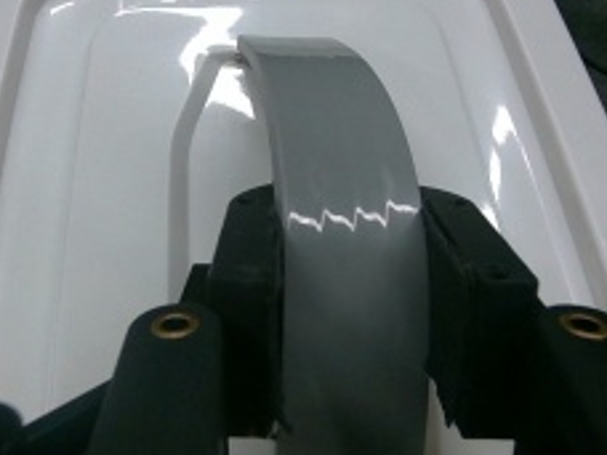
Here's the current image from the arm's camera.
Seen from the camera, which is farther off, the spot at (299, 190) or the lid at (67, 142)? Of the two, the spot at (299, 190) and the lid at (67, 142), the farther is the lid at (67, 142).
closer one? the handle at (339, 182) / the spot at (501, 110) For the handle at (339, 182) versus the spot at (501, 110), closer to the camera is the handle at (339, 182).
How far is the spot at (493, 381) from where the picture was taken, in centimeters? Looking through the camera, the spot at (493, 381) is about 7.9 cm away.
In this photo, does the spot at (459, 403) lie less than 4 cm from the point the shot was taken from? no
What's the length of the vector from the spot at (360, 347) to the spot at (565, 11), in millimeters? Taking depth into account, the spot at (360, 347) and the spot at (565, 11) are 1609 mm apart.
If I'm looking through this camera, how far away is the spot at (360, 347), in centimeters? The z-distance from the camera to the spot at (360, 347) is 8.9 cm.
